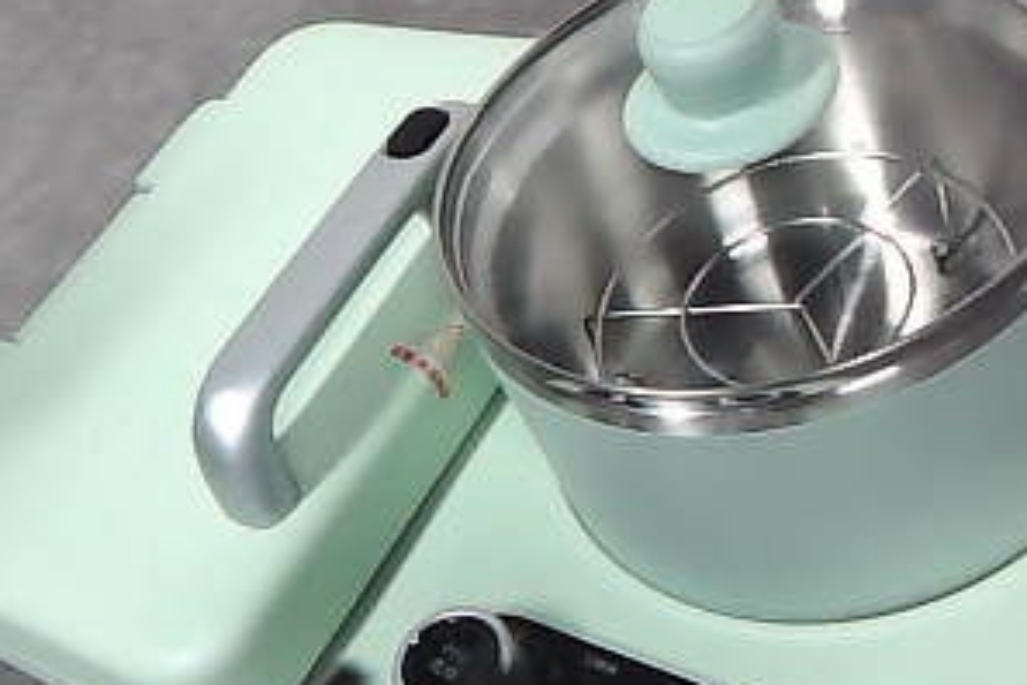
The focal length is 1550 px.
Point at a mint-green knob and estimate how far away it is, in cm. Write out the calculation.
Pixel: (738, 81)
Edge pixels: (643, 58), (830, 89)
Size in pixels = sqrt((830 - 643)**2 + (89 - 58)**2) = 190 px
Real size ~ 4.2 cm
Distance = focal length * real size / size in pixels = 1550 * 4.2 / 190 = 34.3 cm
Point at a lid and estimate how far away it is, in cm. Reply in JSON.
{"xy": [845, 178], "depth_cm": 41.2}
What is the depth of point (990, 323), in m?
0.317
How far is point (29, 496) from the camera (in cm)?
47.0
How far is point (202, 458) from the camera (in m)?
0.420
